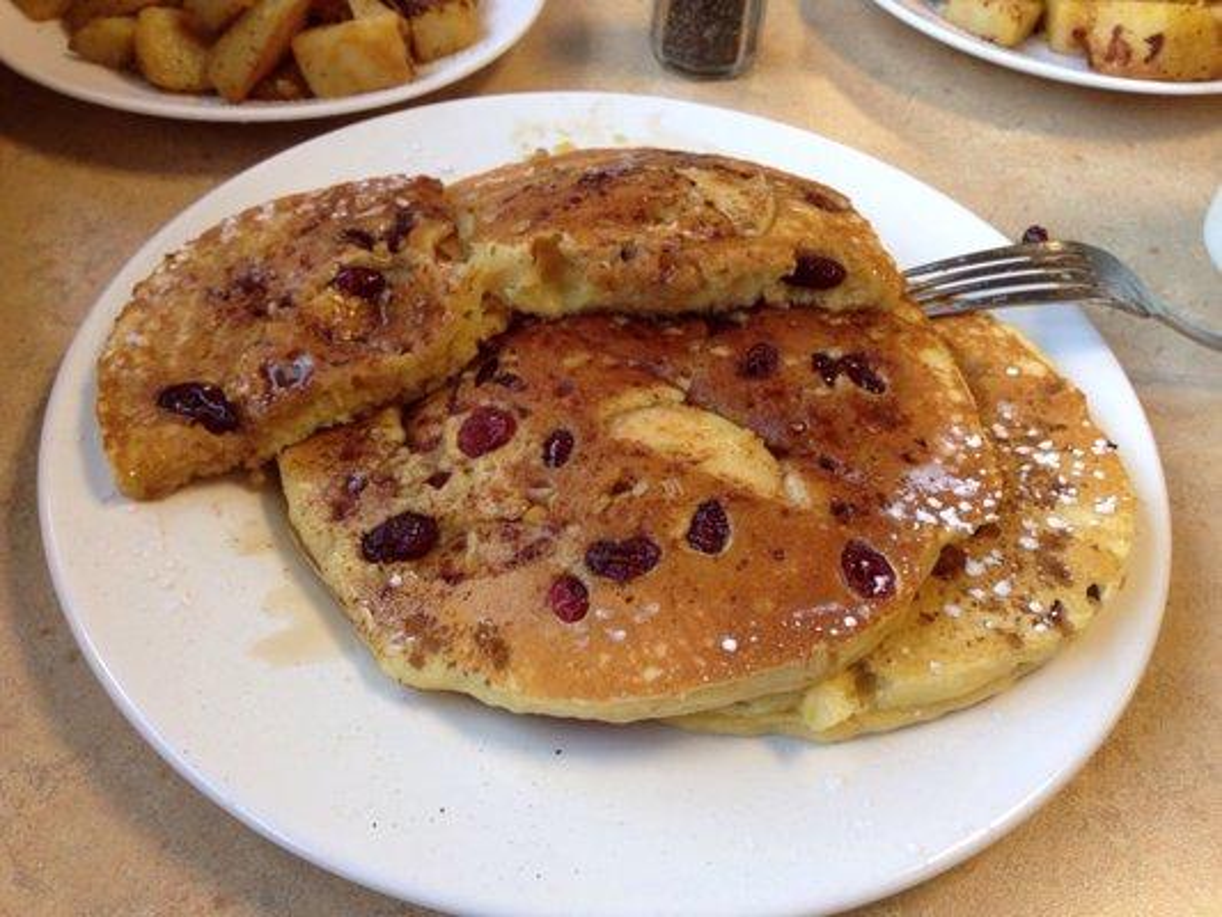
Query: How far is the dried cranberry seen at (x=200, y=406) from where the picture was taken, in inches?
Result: 17.9
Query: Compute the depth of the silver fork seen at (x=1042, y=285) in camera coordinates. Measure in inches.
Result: 20.3
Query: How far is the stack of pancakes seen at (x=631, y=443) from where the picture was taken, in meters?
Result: 0.442
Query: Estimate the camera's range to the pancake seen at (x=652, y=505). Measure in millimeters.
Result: 431
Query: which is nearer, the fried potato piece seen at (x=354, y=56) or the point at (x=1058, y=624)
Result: point at (x=1058, y=624)
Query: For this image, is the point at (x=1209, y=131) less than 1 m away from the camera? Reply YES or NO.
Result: YES
